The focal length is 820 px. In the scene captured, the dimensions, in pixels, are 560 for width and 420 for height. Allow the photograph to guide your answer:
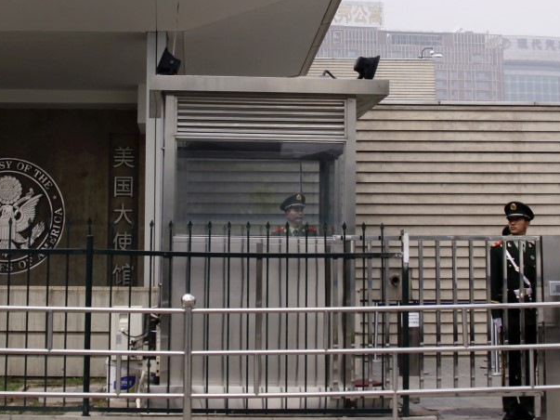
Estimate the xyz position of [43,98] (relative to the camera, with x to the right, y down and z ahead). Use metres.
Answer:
(-3.79, -1.78, 13.23)

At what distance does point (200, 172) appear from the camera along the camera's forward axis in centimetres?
733

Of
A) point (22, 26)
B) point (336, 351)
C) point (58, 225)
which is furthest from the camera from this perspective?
point (58, 225)

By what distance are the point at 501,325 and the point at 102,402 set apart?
3.79 m

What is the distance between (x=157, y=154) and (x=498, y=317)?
4855 millimetres

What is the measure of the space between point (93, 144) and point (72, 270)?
2061mm

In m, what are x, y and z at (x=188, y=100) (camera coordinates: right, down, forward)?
(-0.81, -0.97, 7.31)

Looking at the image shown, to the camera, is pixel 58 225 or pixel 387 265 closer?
pixel 387 265

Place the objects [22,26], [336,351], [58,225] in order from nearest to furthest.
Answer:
[336,351]
[22,26]
[58,225]

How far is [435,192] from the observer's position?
11888 millimetres

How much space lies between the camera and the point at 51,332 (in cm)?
626

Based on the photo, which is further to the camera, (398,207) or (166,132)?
(398,207)

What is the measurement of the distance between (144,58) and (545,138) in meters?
5.87

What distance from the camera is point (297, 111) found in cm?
733

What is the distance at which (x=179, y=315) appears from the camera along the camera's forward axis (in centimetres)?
701

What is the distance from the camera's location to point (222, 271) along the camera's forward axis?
7.06 metres

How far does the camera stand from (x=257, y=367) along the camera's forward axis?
20.7 ft

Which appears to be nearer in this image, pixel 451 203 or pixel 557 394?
pixel 557 394

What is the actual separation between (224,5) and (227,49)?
70.1 inches

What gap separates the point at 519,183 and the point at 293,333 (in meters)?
5.97

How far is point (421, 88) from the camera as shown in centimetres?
2334

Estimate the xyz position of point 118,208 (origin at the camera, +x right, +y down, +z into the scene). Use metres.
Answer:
(-2.61, -0.02, 13.31)

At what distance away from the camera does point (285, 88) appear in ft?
23.8
